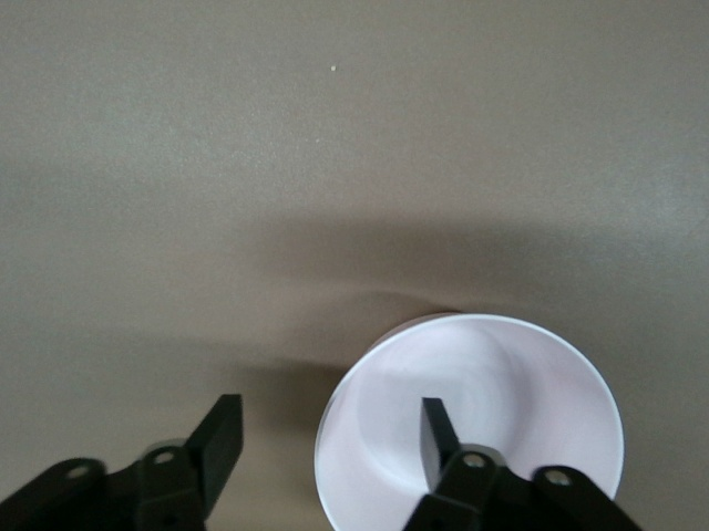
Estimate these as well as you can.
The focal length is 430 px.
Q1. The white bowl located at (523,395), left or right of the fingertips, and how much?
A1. 8.6 cm right

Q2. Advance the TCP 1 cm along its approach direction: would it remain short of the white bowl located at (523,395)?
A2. yes

